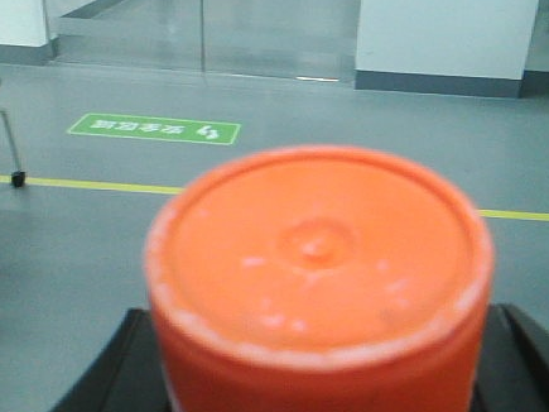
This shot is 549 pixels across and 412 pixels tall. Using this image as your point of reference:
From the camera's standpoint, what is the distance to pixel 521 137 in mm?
3040

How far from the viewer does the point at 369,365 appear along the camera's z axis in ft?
0.225

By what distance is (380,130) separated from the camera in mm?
3059

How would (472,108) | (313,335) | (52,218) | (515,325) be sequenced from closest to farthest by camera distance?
(313,335)
(515,325)
(52,218)
(472,108)

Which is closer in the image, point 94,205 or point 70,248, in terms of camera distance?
point 70,248

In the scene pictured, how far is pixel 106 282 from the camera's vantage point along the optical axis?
6.075 ft

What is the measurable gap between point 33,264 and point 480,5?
270.1 cm

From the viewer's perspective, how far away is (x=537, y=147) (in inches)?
115.22

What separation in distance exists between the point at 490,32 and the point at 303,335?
372.8 centimetres

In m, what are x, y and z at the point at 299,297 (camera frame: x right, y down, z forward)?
(0.003, 0.011, 0.076)

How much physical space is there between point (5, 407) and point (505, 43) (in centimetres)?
310.5

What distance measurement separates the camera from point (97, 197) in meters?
2.327

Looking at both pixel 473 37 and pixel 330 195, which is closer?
pixel 330 195

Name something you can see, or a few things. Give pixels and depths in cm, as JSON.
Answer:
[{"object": "orange capacitor", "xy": [319, 312], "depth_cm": 7.4}]

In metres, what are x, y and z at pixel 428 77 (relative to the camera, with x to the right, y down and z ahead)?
(0.905, -0.754, 3.579)

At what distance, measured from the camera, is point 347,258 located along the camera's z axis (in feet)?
0.267

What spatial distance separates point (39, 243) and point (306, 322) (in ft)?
6.897

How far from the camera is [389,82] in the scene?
361.2 centimetres
